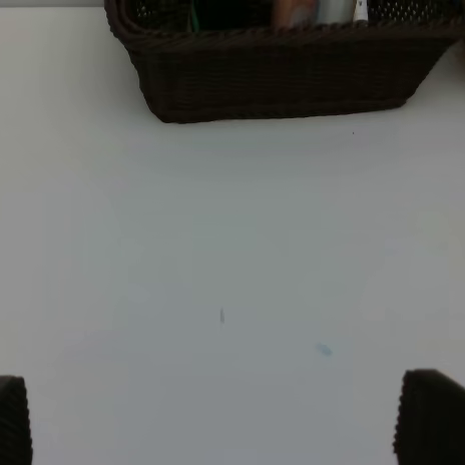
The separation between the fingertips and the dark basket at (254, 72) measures 39.8 centimetres.
